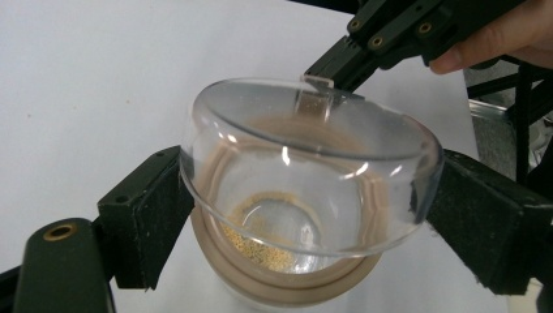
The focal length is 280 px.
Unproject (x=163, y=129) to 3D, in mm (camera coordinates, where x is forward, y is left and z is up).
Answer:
(233, 93, 22)

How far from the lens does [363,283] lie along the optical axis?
7.46 inches

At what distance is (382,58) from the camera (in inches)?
5.88

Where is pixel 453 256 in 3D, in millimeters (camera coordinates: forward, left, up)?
(205, -129, -73)

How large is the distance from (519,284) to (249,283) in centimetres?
7.3

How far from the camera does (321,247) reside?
0.242ft

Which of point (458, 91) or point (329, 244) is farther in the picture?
point (458, 91)

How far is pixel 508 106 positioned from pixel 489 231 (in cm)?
154.8

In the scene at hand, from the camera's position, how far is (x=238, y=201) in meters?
0.075

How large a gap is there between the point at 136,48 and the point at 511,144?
4.801 feet

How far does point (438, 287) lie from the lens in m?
0.193

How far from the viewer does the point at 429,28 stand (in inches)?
5.26

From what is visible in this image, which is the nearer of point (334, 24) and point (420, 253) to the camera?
point (420, 253)

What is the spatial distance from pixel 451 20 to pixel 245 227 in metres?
0.135

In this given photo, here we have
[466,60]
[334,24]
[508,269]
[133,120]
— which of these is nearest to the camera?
[508,269]

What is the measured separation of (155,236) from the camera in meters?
0.074

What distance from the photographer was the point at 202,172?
7.8 cm

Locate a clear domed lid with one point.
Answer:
[307, 148]
